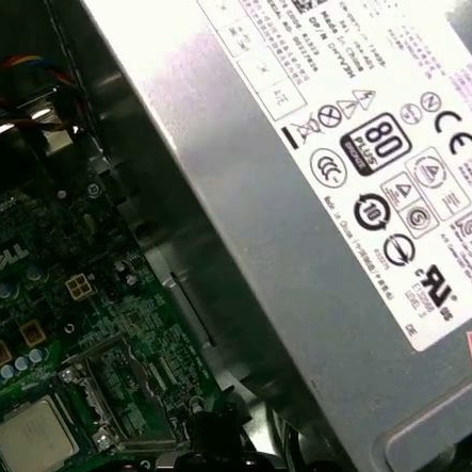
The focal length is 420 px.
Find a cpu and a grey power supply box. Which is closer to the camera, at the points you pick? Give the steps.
Cpu: pixel (37, 438), depth ~ 19.5 cm
Grey power supply box: pixel (306, 245), depth ~ 7.5 cm
Comparison: 7.5 < 19.5
Closer to the camera: grey power supply box
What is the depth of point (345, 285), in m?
0.07
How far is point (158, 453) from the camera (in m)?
0.20
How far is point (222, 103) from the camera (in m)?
0.08
